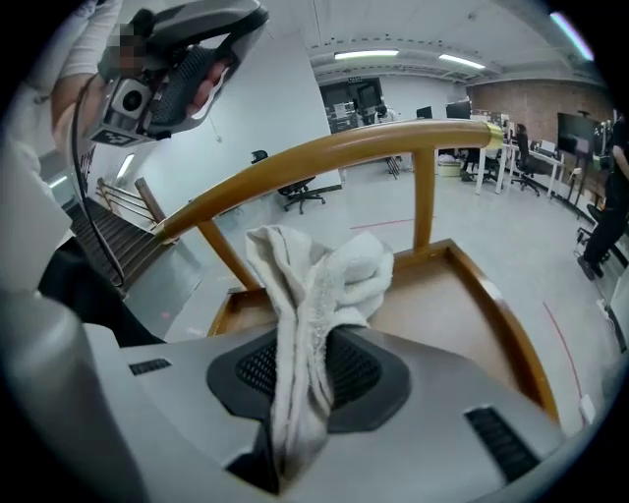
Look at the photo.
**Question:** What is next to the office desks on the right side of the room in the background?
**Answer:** Office chairs are next to the desks.

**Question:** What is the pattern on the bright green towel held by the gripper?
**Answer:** The towel held by the gripper is white rather than bright green.

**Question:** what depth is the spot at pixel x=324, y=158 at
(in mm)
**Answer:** The spot at pixel x=324, y=158 sits 101 mm from the camera.

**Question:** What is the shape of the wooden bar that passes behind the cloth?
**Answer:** The wooden bar appears curved, like an arch.

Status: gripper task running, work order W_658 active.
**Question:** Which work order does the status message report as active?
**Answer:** The status message reports that work order W_658 is active.

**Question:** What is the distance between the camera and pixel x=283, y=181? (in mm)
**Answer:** From the look of it, pixel x=283, y=181 is 110 mm from the camera.

